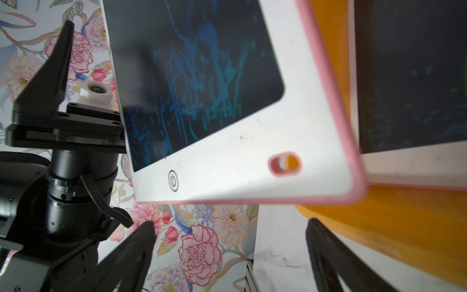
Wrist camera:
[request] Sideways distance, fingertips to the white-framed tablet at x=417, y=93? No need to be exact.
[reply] Right 15 cm.
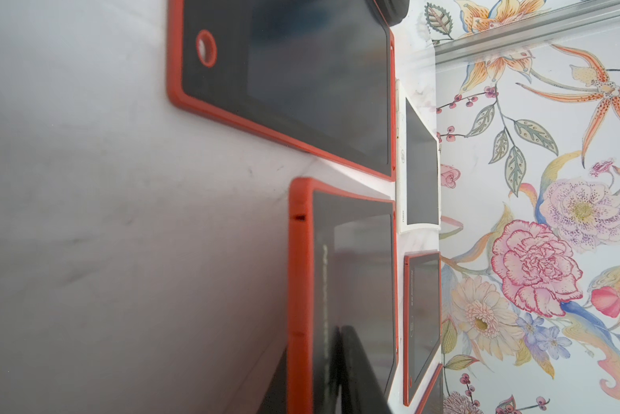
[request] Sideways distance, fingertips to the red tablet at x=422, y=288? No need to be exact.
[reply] Right 13 cm.
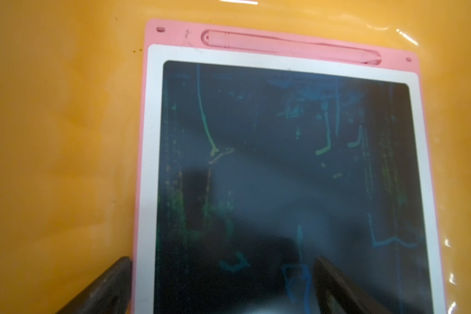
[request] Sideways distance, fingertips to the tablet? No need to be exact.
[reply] Right 3 cm.
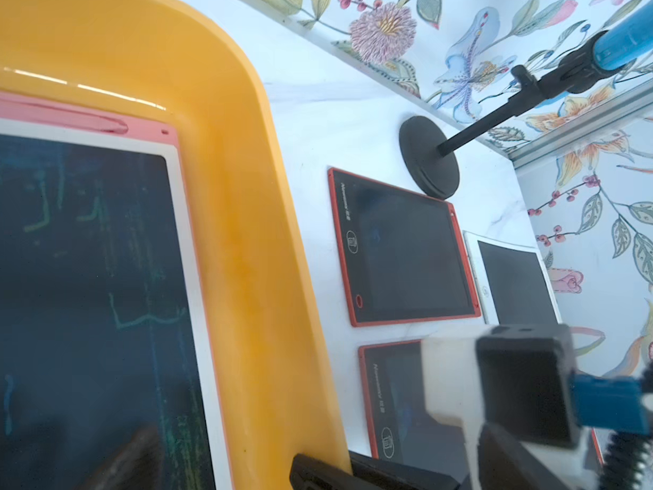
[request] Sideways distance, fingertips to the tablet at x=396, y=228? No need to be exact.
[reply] Right 8 cm.
